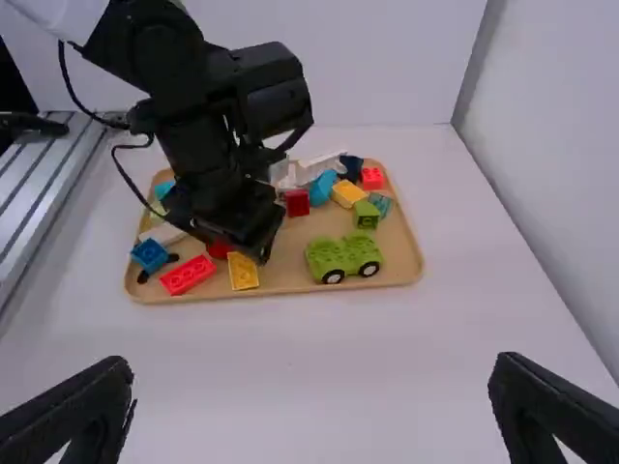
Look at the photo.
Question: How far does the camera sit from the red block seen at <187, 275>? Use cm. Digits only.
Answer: 46.8

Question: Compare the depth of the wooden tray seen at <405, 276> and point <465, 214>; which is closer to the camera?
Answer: wooden tray seen at <405, 276>

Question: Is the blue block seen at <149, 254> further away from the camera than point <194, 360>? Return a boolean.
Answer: true

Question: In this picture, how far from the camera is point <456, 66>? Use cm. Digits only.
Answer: 69.4

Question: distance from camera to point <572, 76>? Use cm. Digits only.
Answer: 48.7

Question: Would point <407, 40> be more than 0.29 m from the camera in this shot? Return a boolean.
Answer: true

